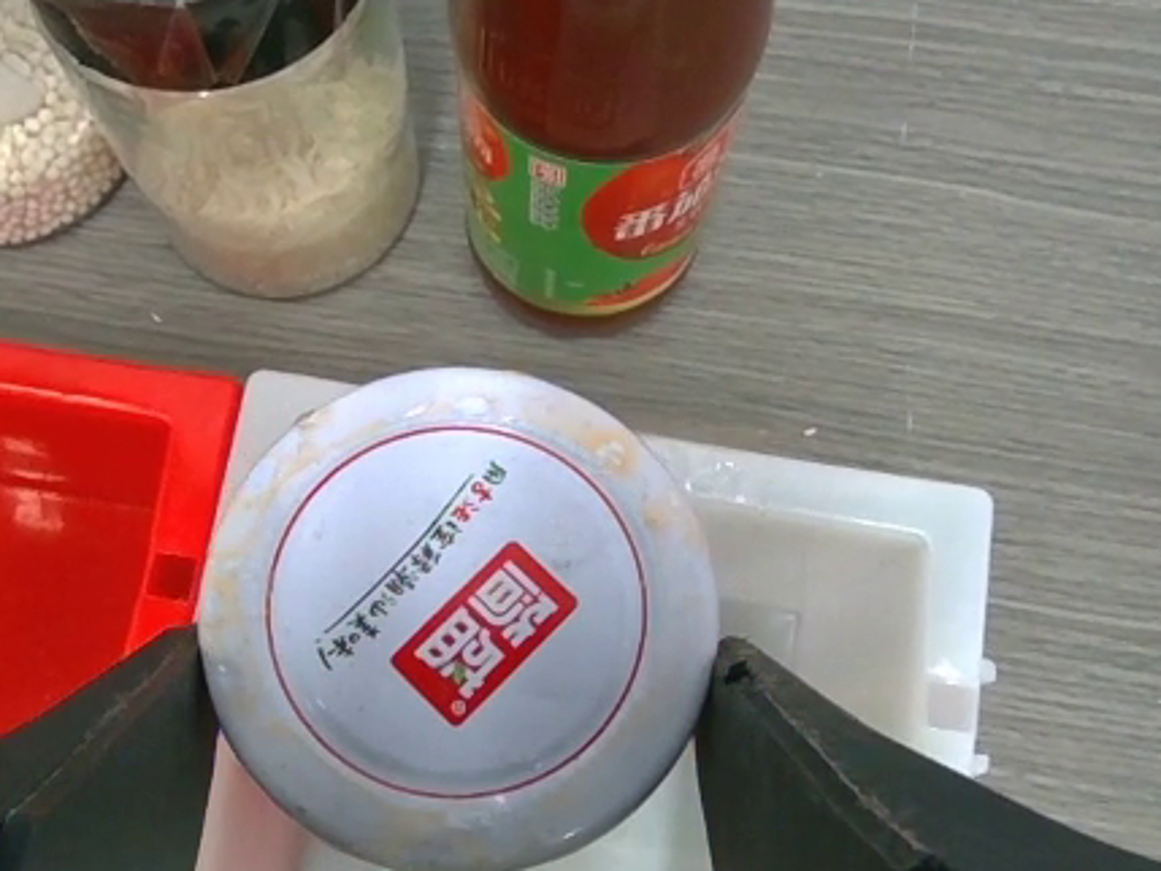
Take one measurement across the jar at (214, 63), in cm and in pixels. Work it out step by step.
True span ≈ 5.9 cm
Edge pixels: (82, 85), (399, 33)
Span in the image = √((399 − 82)² + (85 − 33)²) = 321 px
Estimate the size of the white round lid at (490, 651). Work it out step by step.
True span ≈ 6.0 cm
Edge pixels: (280, 441), (640, 801)
Span in the image = √((640 − 280)² + (801 − 441)²) = 509 px
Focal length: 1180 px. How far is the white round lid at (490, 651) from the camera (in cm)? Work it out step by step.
Distance = focal length × true span / span in the image = 1180 × 6.0 / 509 = 13.9 cm
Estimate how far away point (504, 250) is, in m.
0.241
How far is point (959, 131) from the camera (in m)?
0.281
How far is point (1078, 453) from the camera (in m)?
0.263
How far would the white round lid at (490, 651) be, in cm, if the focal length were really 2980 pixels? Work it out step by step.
Distance = focal length × true span / span in the image = 2980 × 6.0 / 509 = 35.1 cm
